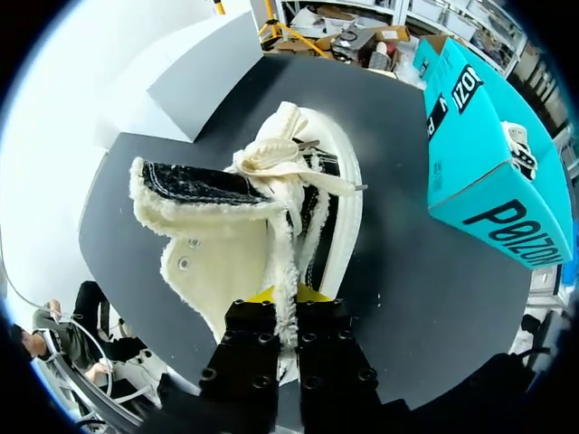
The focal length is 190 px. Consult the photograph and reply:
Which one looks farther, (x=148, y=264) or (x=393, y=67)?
(x=393, y=67)

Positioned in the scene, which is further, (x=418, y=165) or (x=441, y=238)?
(x=418, y=165)

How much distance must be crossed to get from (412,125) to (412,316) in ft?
0.969

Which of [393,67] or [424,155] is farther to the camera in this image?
[393,67]

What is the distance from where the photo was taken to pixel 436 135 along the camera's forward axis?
208mm

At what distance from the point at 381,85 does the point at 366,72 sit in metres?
0.049

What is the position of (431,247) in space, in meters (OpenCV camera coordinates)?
(0.187, 0.043, 0.201)

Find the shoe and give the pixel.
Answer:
(235, 226)

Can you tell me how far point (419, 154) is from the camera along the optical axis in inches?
9.26

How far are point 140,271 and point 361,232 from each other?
1.162ft

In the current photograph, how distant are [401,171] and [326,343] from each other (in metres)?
0.248

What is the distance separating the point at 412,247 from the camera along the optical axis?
0.206 meters

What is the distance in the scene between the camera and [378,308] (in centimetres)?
19.3

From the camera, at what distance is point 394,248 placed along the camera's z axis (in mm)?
210

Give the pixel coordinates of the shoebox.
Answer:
(479, 154)

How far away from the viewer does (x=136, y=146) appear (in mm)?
326

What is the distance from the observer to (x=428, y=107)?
0.789 feet

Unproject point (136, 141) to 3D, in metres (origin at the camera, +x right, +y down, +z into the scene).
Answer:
(-0.383, -0.184, 0.331)

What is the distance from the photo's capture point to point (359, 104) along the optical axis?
0.270 metres
